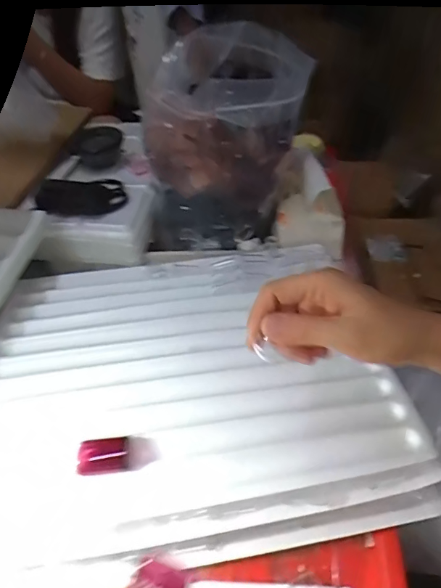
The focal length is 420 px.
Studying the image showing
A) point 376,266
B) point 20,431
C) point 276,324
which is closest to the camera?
point 276,324

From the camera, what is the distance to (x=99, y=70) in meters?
1.137

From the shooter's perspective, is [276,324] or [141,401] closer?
[276,324]

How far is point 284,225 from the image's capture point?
0.605 metres

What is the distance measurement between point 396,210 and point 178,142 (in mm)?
1192

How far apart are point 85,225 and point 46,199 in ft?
0.233

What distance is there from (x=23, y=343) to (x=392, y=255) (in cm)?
108.2

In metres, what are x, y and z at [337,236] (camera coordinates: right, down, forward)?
(0.160, -0.079, 0.579)

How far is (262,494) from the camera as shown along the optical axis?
328 mm

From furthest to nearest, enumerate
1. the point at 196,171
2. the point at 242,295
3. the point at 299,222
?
the point at 299,222 → the point at 196,171 → the point at 242,295

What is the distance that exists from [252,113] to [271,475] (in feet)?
1.164

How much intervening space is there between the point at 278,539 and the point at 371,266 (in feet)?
2.970

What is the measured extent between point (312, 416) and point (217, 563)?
13.9 cm

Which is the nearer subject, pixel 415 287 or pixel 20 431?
pixel 20 431

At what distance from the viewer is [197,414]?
379 millimetres

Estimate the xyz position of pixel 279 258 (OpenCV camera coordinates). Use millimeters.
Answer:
(73, -44, 522)

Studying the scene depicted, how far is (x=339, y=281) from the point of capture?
27.9 cm

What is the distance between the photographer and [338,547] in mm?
347

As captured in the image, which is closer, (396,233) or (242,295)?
(242,295)

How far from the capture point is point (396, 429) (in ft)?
1.153

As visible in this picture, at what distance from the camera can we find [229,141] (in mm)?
490

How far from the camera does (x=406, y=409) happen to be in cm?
36.3

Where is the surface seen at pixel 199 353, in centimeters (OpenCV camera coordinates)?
(-2.1, 5.9, 42.5)
